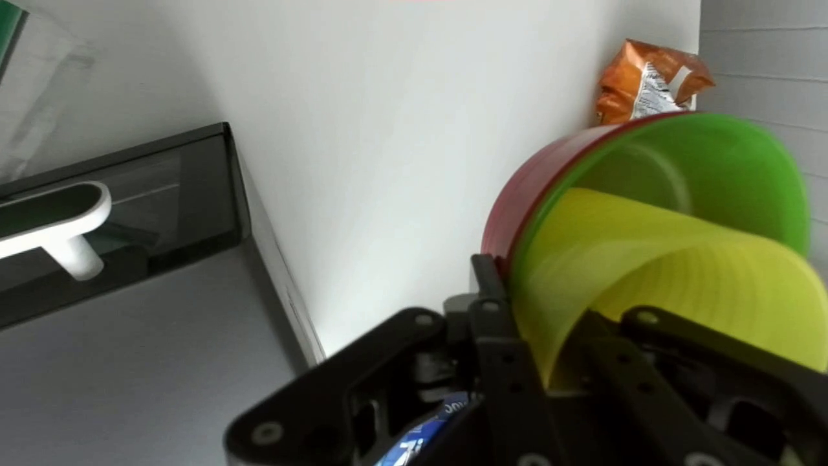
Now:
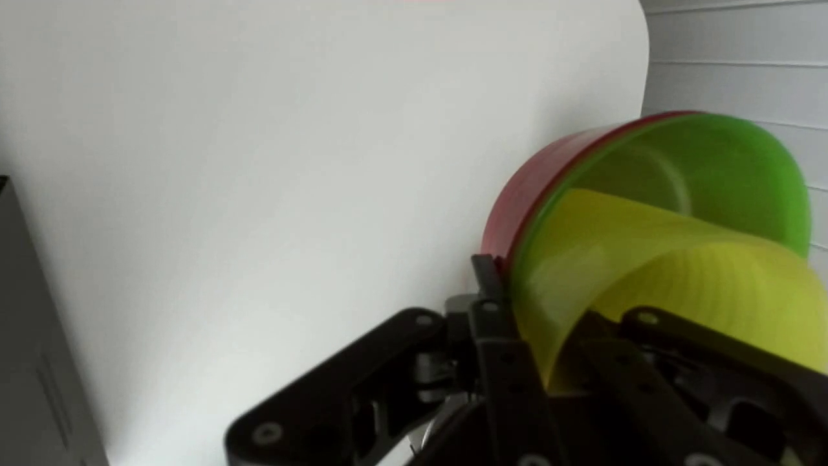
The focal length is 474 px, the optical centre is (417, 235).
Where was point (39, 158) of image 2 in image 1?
[235, 108]
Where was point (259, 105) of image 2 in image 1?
[372, 39]
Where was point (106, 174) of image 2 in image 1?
[278, 113]
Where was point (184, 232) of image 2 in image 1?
[334, 151]
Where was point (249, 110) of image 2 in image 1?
[366, 45]
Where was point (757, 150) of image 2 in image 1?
moved
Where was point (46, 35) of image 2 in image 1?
[228, 17]
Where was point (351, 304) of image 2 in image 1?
[463, 195]
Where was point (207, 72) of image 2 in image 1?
[333, 21]
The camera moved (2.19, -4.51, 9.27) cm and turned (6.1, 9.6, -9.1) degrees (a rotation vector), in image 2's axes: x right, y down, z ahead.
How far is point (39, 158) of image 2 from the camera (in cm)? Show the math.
Same point in image 1: (235, 108)
Lens distortion: small
Corrected for the turn = (235, 108) rotated by (-6.1, -9.6, 9.1) degrees = (164, 118)
Disparity in x = 164 - 39 = 125 px
Pixels from centre = 164 - 417 = -253 px
Depth = (focal length · move right - pixels from centre · move ahead) / disparity = (474 · 2.19 - (-253) · 9.27) / 125 = (1038.06 - (-2345.31)) / 125 = 3383.37 / 125 = 27.1 cm
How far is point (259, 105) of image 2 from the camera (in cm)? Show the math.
Same point in image 1: (372, 39)
Lens distortion: small
Corrected for the turn = (372, 39) rotated by (-6.1, -9.6, 9.1) degrees = (321, 81)
Disparity in x = 321 - 259 = 62 px
Pixels from centre = 321 - 417 = -96 px
Depth = (focal length · move right - pixels from centre · move ahead) / disparity = (474 · 2.19 - (-96) · 9.27) / 62 = (1038.06 - (-889.92)) / 62 = 1927.98 / 62 = 31.1 cm
